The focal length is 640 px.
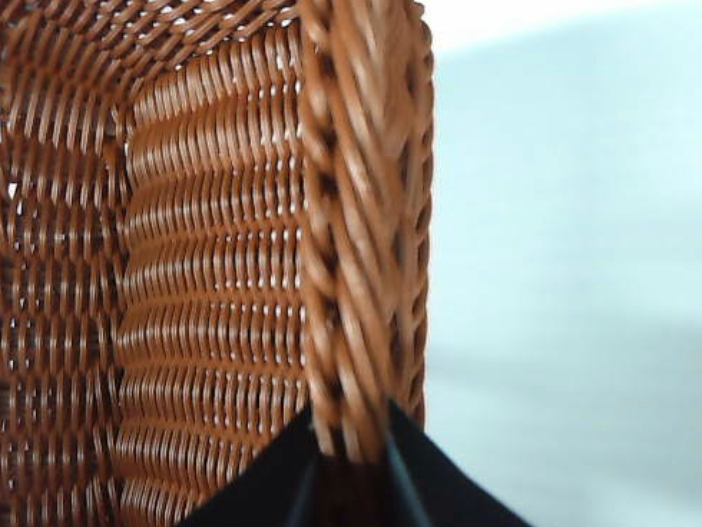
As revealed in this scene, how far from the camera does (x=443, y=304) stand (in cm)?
31.6

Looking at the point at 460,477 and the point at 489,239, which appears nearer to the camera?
the point at 460,477

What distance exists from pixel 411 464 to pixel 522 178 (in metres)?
0.241

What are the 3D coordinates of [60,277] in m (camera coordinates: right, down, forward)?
(-0.106, 0.005, 0.237)

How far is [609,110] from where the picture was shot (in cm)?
30.5

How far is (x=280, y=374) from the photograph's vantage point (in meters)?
0.192

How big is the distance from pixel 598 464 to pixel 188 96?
21.0 cm

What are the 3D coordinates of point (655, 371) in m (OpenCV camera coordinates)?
(0.121, 0.043, 0.256)

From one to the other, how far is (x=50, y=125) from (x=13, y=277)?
5.7cm

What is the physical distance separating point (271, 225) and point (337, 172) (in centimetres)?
9.3

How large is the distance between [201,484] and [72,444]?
58 mm

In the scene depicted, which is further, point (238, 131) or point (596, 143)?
point (596, 143)

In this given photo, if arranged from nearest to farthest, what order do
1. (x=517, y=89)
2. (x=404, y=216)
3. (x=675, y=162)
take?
(x=404, y=216)
(x=675, y=162)
(x=517, y=89)

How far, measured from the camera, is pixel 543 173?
0.311 m

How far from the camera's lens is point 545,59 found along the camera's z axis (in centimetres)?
33.3

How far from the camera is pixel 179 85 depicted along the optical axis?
0.233m

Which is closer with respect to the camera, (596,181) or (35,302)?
(35,302)

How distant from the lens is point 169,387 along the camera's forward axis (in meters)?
0.223

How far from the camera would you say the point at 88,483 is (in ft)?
0.769

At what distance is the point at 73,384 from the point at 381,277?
0.561 feet

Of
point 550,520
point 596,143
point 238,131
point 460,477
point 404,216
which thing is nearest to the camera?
point 460,477

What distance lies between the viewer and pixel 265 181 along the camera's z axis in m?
0.205

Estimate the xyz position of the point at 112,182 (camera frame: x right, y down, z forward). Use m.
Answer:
(-0.091, -0.031, 0.250)
